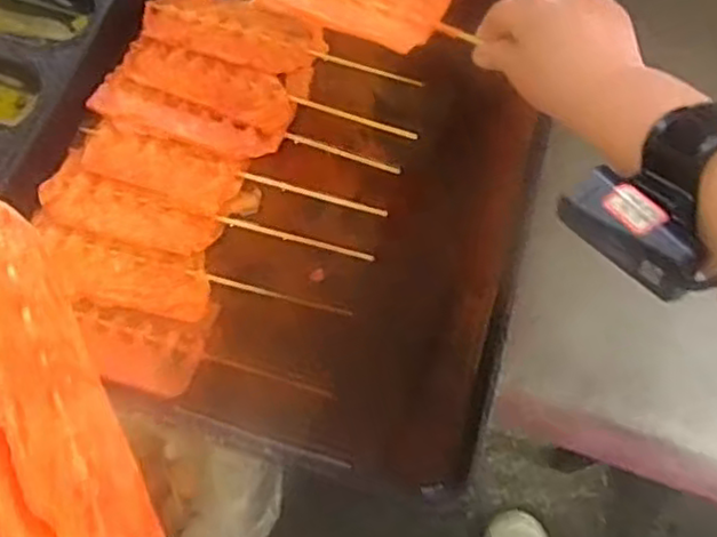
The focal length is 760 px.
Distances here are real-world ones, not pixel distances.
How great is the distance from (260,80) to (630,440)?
411 mm

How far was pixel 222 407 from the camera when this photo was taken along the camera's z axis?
57.2 cm

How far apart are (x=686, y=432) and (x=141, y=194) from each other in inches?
17.89

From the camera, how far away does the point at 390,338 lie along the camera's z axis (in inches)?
23.49

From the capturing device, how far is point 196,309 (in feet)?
1.951

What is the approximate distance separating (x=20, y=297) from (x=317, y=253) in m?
0.313

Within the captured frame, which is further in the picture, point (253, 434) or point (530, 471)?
point (530, 471)

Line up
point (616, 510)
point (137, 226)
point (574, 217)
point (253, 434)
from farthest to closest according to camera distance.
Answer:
1. point (616, 510)
2. point (137, 226)
3. point (253, 434)
4. point (574, 217)

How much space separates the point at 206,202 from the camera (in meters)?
0.619

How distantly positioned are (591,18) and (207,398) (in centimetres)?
37.1

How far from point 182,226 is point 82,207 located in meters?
0.084

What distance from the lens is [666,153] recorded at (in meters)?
0.382

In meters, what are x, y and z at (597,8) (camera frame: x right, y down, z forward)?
(0.143, -0.156, 0.434)

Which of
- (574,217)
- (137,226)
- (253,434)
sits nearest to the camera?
(574,217)

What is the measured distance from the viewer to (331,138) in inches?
25.39

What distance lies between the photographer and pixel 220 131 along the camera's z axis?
2.098ft

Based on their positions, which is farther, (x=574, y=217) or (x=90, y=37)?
(x=90, y=37)

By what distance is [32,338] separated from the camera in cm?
31.9

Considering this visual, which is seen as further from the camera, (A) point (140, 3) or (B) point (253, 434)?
(A) point (140, 3)

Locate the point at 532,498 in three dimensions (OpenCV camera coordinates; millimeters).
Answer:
(271, 346, 1270)

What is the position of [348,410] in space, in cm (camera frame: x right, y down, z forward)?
(-0.7, 9.7, 56.9)

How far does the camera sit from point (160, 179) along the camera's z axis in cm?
62.5

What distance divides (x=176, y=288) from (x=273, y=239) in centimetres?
8.4
